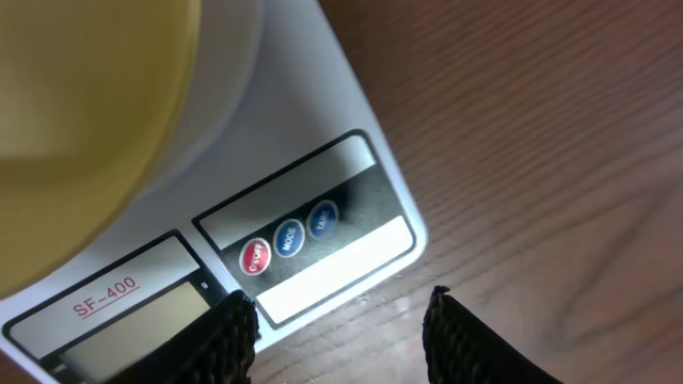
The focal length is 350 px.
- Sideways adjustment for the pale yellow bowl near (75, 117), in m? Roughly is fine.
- left: 0.07m
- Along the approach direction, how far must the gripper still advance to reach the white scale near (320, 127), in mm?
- around 47mm
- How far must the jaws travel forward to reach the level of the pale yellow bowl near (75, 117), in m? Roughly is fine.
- around 0.02m
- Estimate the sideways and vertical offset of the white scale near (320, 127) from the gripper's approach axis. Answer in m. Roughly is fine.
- left: 0.01m; up: 0.04m
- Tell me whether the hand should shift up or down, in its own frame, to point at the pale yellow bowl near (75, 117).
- up
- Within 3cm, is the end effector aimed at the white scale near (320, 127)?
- no
